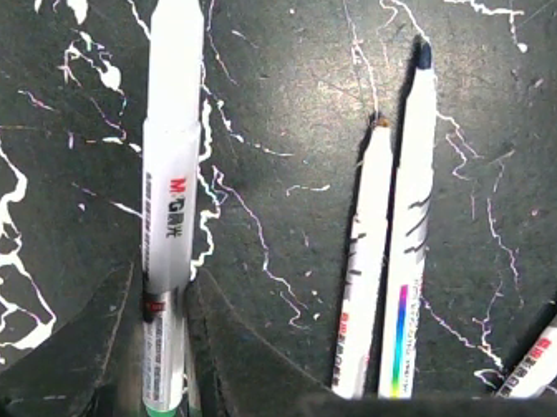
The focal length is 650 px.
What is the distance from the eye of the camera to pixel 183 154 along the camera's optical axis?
0.12 meters

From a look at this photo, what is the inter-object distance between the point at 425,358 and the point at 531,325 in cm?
3.5

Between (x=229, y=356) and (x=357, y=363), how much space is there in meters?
0.14

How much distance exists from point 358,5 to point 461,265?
0.291ft

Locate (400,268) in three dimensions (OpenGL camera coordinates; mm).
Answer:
(36, -18, -204)

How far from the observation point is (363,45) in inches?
7.21

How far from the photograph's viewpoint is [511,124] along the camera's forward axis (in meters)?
0.20

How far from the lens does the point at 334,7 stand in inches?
7.02

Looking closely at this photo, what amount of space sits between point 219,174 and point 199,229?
0.02 metres

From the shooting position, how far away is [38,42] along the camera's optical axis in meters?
0.18

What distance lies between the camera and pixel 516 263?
0.22 m

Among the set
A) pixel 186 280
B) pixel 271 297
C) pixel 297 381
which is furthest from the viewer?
pixel 271 297

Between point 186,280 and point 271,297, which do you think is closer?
point 186,280

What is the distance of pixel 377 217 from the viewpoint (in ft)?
0.66

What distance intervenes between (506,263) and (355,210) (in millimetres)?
51

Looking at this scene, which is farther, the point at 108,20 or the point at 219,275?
the point at 219,275

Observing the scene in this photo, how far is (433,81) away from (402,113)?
0.01 m

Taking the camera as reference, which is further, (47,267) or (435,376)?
(435,376)

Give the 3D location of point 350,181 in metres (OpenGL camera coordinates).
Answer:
(0.021, 0.008, -0.201)

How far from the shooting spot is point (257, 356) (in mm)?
93

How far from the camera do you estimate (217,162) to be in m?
0.20

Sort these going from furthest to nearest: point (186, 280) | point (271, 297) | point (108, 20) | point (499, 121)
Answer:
point (271, 297) > point (499, 121) > point (108, 20) > point (186, 280)

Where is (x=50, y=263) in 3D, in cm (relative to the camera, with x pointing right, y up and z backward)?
(-7.5, -1.8, -20.6)
